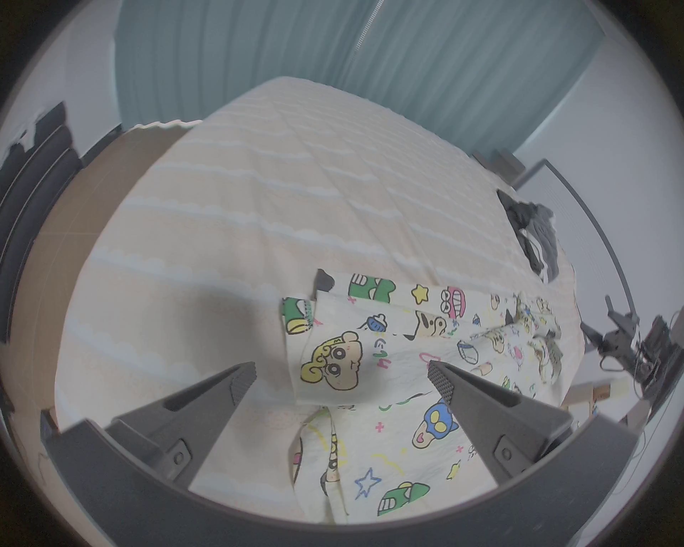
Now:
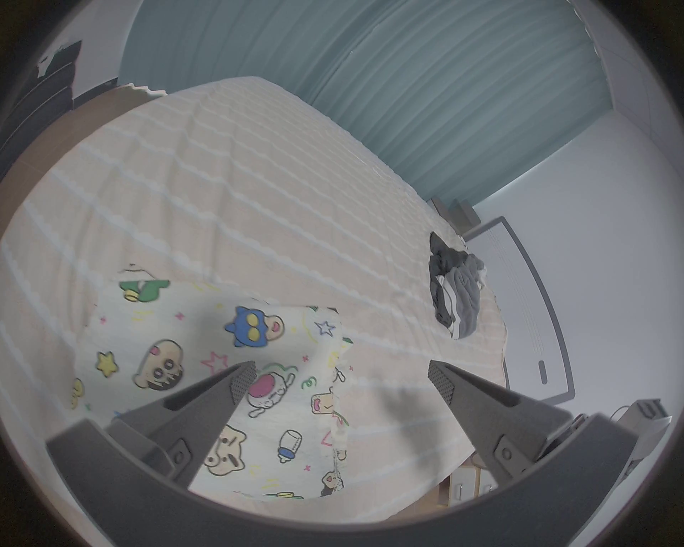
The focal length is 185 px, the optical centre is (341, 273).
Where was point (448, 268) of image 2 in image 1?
[526, 221]
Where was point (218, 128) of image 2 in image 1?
[315, 128]
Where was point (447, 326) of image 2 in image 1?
[538, 273]
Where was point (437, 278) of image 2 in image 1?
[521, 231]
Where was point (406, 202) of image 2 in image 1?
[466, 166]
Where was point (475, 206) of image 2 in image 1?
[515, 153]
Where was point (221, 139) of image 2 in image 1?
[330, 138]
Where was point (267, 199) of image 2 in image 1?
[409, 190]
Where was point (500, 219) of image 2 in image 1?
[543, 162]
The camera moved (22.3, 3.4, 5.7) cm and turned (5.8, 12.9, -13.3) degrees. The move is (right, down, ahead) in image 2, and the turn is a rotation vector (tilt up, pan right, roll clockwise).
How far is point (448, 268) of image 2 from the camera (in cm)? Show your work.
In image 1: (526, 221)
Lens distortion: too large to triangulate
Estimated depth ≈ 64.1 cm
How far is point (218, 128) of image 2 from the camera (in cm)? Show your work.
In image 1: (315, 128)
Lens distortion: too large to triangulate
Estimated depth ≈ 30.9 cm
